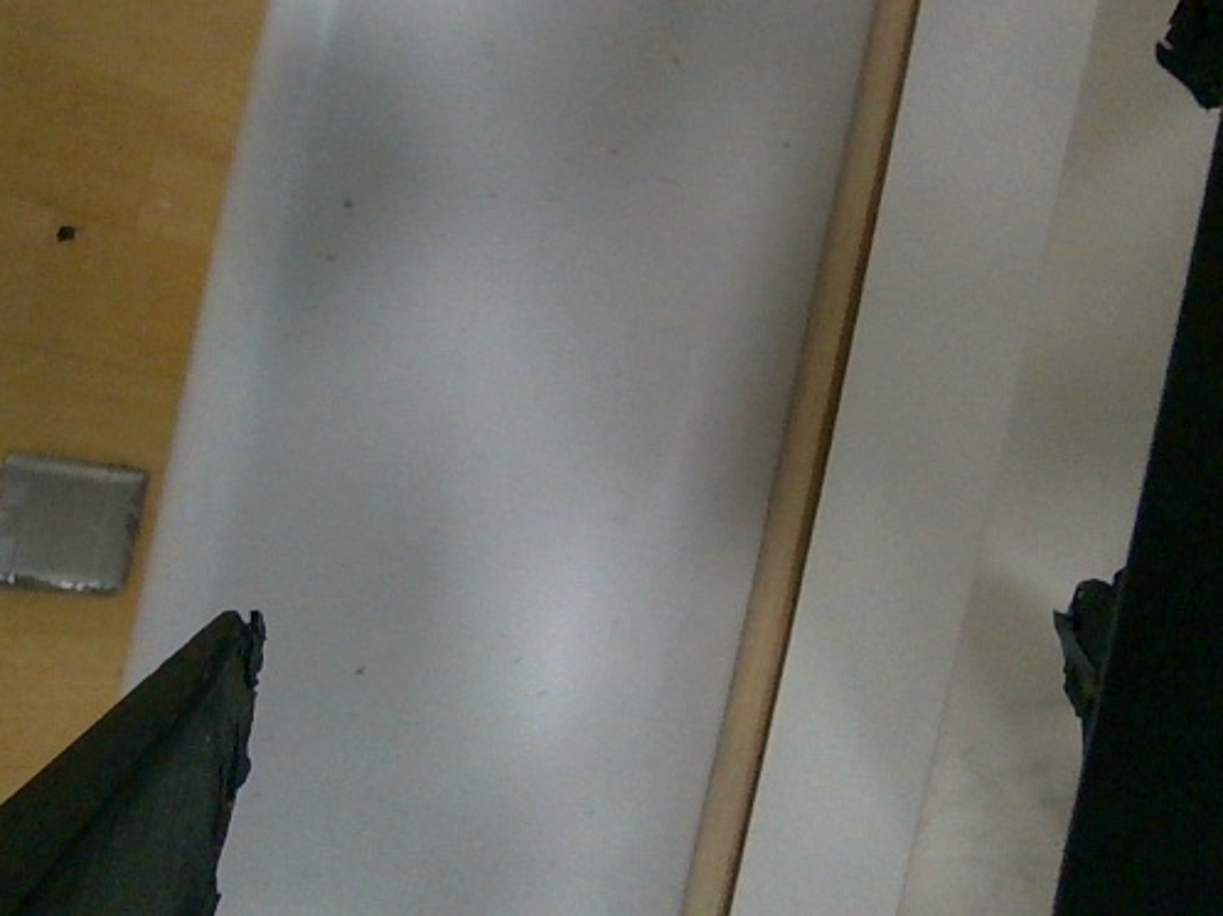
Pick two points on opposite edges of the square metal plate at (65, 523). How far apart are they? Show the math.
True size ~ 11.2 cm
Opposite edges: (55, 588), (72, 461)
Size in the image = sqrt((72 - 55)**2 + (588 - 461)**2) = 128 px
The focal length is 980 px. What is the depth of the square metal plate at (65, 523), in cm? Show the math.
Distance = focal length * true size / size in the image = 980 * 11.2 / 128 = 85.8 cm
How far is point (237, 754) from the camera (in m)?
0.096
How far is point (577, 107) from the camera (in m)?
0.237
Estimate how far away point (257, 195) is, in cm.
19.8
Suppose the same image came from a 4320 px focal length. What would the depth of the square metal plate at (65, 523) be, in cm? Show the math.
Distance = focal length * true size / size in the image = 4320 * 11.2 / 128 = 378.0 cm
